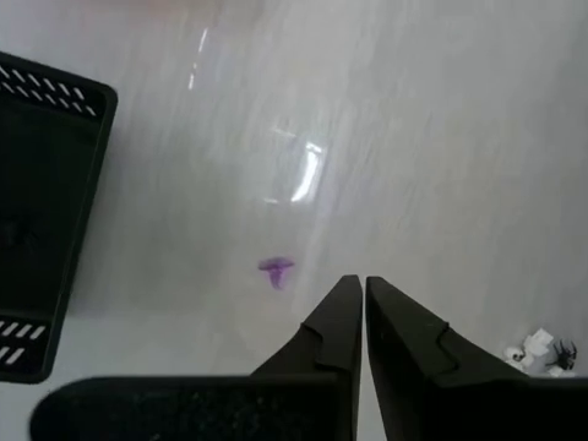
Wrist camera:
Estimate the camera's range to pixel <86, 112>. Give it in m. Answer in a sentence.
Pixel <86, 112> sits 0.244 metres from the camera.

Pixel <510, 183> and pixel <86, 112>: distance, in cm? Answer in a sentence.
Measured in 3D, the distance from pixel <510, 183> to pixel <86, 112> is 31.1 centimetres.

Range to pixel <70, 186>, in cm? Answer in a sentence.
Pixel <70, 186> has a depth from the camera of 25.3 centimetres.

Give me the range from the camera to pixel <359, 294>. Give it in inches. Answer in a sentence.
The distance from the camera to pixel <359, 294> is 3.6 inches.

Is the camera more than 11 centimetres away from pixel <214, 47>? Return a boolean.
True

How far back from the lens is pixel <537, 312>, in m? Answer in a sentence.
The distance between the lens and pixel <537, 312> is 0.329 metres.

